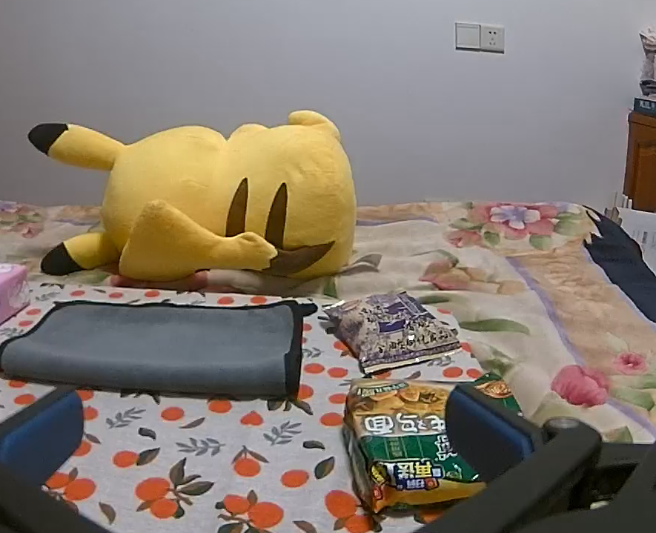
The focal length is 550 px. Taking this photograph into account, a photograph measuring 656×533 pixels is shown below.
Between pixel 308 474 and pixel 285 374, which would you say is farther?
pixel 285 374

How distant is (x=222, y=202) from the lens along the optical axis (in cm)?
77.1

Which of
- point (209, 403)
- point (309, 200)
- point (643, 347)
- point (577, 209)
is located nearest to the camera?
point (209, 403)

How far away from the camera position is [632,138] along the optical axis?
1.759 metres

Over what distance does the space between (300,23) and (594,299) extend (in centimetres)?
135.1

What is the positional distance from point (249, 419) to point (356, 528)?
15.1 cm

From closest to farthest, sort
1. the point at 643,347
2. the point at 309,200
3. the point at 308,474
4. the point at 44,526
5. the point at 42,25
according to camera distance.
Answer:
the point at 44,526, the point at 308,474, the point at 643,347, the point at 309,200, the point at 42,25

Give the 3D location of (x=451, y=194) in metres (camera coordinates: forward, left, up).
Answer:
(1.880, -0.432, 0.249)

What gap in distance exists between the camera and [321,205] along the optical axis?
76.2 cm

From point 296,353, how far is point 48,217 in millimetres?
807

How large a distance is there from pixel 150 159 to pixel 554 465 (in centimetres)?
77.7

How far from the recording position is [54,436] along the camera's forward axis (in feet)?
0.341

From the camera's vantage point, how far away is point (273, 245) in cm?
75.2

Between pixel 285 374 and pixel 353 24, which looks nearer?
pixel 285 374

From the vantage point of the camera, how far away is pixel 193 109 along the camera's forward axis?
1.788 metres

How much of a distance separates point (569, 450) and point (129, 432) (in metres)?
0.410

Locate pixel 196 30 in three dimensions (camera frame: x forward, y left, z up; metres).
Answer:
(1.696, 0.428, 0.798)

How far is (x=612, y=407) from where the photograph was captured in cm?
51.0

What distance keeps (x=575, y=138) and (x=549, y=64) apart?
0.276 m

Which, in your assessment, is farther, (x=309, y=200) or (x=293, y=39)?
(x=293, y=39)

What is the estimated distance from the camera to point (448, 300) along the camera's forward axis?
2.448ft

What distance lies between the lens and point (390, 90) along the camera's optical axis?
1.766 metres

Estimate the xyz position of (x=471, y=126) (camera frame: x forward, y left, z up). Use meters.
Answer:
(1.799, -0.499, 0.474)
